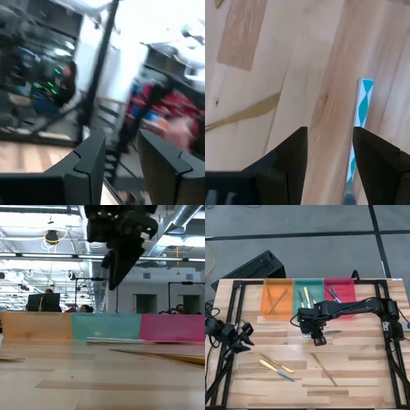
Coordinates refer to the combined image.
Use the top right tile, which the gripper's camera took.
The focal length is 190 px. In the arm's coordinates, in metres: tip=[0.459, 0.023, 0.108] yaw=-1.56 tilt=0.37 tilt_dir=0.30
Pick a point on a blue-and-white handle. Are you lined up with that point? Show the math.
Blue-and-white handle: at (362, 105)
Where the gripper would land: (333, 118)
Gap right in the image ~ 0.035 m
Gap up in the image ~ 0.016 m
Image right, in the arm's axes = (cos(yaw), sin(yaw)) = (cos(-1.56), sin(-1.56)) = (0.011, -1.000)
Image up, in the arm's axes = (-sin(yaw), cos(yaw)) = (1.000, 0.011)
Move = gap right * image right + gap up * image up = 0.035 * (0.011, -1.000) + 0.016 * (1.000, 0.011) = (0.016, -0.035) m
Goal = tip + move = (0.459, 0.023) + (0.016, -0.035) = (0.475, -0.012) m
Length of the move = sqrt(0.016**2 + (-0.035)**2) = 0.038 m
Lined up (within 0.02 m)? 0.038 >= 0.02, so no
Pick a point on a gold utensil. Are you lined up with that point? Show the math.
Gold utensil: at (254, 110)
Where the gripper would land: (333, 118)
Gap right in the image ~ -0.099 m
Gap up in the image ~ 0.010 m
Image right, in the arm's axes = (cos(yaw), sin(yaw)) = (cos(-1.56), sin(-1.56)) = (0.011, -1.000)
Image up, in the arm's axes = (-sin(yaw), cos(yaw)) = (1.000, 0.011)
Move = gap right * image right + gap up * image up = -0.099 * (0.011, -1.000) + 0.010 * (1.000, 0.011) = (0.009, 0.099) m
Goal = tip + move = (0.459, 0.023) + (0.009, 0.099) = (0.468, 0.122) m
Length of the move = sqrt(0.009**2 + 0.099**2) = 0.099 m
Lined up (within 0.02 m)? 0.099 >= 0.02, so no
